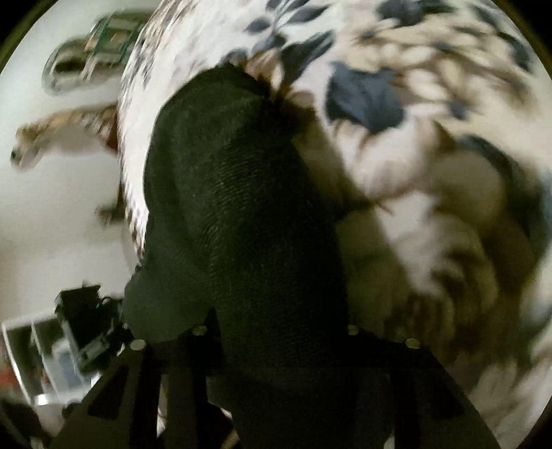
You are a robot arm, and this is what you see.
**Question:** Is the gap between the camera and the surface at (384, 137) smaller than 0.05 m? (yes/no)
**Answer:** No.

**Question:** Verify: the surface at (458, 270) has smaller depth from the camera than the surface at (314, 175). (yes/no)
**Answer:** Yes.

**Question:** Camera distance of the surface at (341, 246) in m?
**Answer:** 0.11 m.

**Question:** 0.051 m: is the surface at (333, 198) farther than that from the camera? (yes/no)
**Answer:** Yes.

**Question:** Depth estimate for the surface at (439, 232), please. Use m.
**Answer:** 0.08 m.

**Question:** Where along the depth axis is the surface at (377, 203), counting from the camera in m?
**Answer:** 0.09 m.

